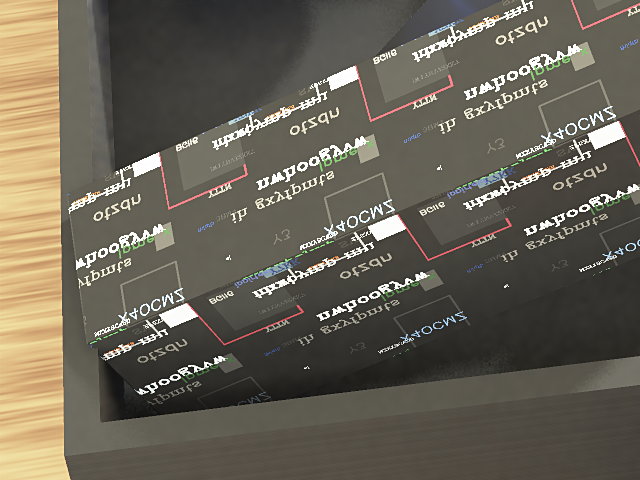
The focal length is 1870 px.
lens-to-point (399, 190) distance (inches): 22.6
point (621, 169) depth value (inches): 22.6
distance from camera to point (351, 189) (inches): 22.9
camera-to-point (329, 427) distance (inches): 22.4
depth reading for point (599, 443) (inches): 23.2
